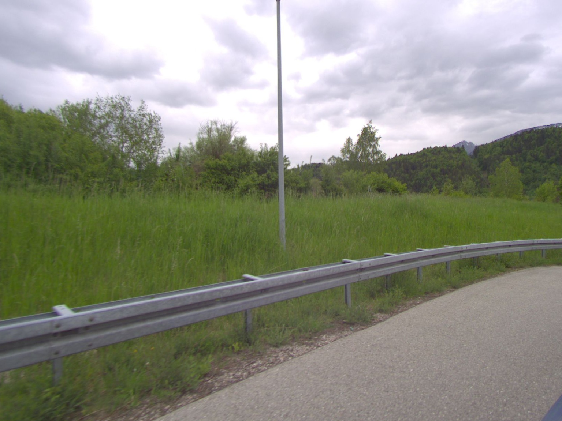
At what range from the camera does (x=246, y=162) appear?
1657cm

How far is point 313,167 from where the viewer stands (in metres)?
19.4

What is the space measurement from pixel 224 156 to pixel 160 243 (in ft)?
32.9

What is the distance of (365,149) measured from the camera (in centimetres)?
4682

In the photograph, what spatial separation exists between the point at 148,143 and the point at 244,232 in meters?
9.91

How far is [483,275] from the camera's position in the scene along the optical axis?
8.26 metres

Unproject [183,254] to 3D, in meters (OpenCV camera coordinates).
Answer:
(-1.70, 0.74, 6.36)

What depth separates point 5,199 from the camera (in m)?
6.78

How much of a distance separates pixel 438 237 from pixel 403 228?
5.09 ft

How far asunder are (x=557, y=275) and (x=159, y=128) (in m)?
15.7

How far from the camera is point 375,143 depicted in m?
48.1

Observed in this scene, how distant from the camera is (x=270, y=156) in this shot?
1686 cm

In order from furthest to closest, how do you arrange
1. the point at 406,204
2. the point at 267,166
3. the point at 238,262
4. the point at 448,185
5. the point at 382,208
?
the point at 448,185
the point at 267,166
the point at 406,204
the point at 382,208
the point at 238,262

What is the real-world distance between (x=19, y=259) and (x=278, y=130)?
5389 millimetres

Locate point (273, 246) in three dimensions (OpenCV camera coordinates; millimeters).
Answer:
(-149, 725, 7658)

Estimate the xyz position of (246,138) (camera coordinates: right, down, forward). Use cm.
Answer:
(-171, -349, 1834)

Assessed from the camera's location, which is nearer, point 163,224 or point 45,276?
point 45,276

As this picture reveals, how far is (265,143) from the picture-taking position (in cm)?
1725

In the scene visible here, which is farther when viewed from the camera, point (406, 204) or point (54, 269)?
point (406, 204)

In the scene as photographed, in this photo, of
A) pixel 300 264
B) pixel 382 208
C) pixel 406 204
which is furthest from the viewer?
pixel 406 204

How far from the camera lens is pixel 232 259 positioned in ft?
22.7

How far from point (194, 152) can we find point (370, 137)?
34.1m
